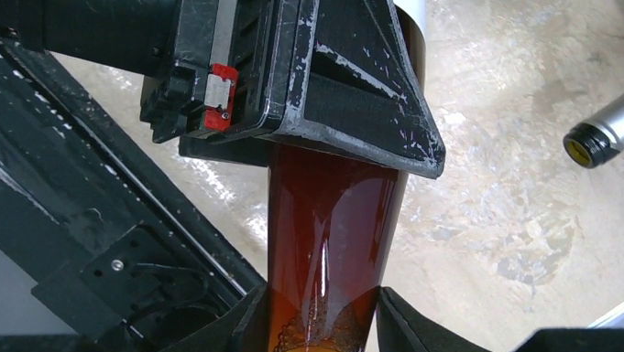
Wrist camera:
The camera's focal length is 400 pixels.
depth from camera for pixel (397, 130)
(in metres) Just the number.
0.135
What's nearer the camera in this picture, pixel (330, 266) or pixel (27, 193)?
pixel (330, 266)
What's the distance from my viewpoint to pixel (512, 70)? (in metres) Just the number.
0.306
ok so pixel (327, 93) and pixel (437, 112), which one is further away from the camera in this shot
pixel (437, 112)
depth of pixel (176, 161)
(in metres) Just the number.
0.317
